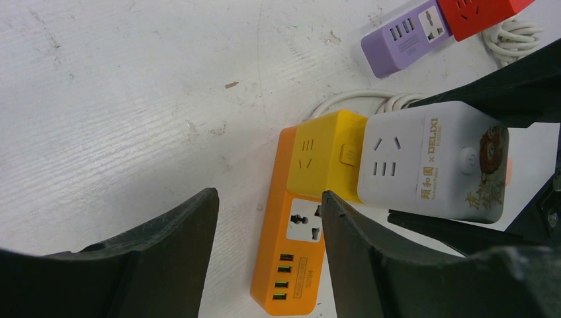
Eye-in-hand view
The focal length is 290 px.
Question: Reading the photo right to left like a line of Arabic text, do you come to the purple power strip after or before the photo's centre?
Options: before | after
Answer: before

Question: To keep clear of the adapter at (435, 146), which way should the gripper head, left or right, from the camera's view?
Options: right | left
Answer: left

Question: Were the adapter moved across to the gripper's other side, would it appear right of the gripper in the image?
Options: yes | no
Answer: no

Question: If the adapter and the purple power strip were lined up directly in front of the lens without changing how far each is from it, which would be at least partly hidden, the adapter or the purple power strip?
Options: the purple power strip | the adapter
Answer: the purple power strip

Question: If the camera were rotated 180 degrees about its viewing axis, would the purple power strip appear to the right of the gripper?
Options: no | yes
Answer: no

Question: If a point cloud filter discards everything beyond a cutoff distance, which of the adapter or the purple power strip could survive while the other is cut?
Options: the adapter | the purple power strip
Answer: the adapter

